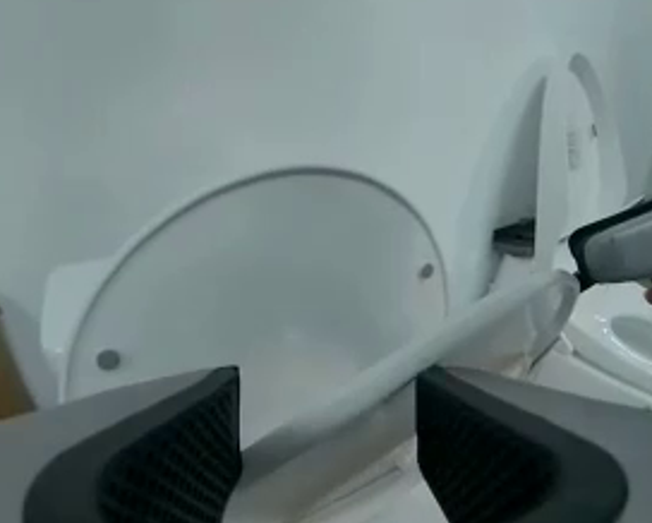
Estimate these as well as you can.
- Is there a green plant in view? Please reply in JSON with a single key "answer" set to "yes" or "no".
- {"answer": "no"}
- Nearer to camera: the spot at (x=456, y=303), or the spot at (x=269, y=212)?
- The spot at (x=269, y=212) is closest.
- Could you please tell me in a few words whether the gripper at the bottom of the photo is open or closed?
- It is open.
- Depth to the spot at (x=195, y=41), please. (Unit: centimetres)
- Its depth is about 33.7 cm.
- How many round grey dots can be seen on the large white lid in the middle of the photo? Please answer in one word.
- Two
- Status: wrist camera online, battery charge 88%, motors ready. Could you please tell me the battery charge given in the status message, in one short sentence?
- The battery charge is 88%.
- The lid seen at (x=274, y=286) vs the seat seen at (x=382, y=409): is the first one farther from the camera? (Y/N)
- Y
